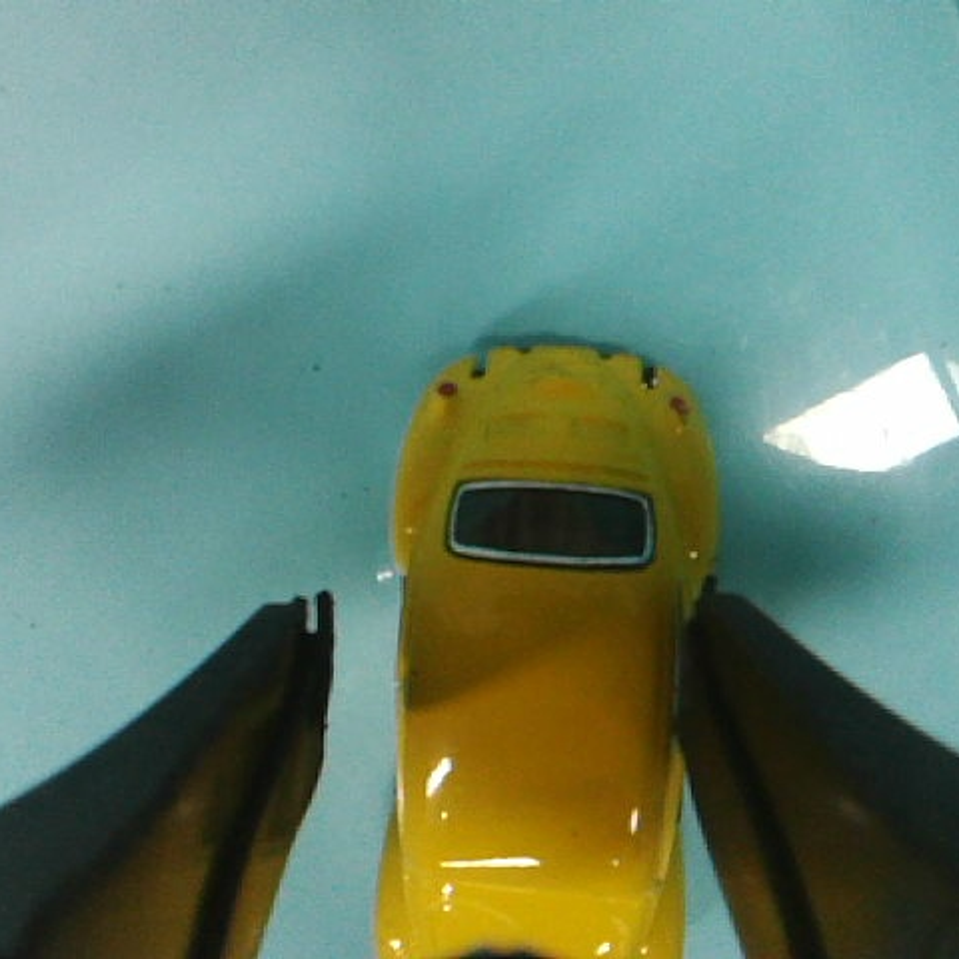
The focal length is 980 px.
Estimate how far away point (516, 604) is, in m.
0.121
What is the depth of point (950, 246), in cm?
14.5
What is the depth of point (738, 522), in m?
0.156
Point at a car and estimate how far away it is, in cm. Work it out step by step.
Pixel: (556, 500)
Edge pixels: (400, 648), (674, 659)
Span in the image = √((674 - 400)² + (659 - 648)²) = 274 px
Physical span ≈ 3.4 cm
Depth = focal length · physical span / span in the image = 980 · 3.4 / 274 = 12.2 cm
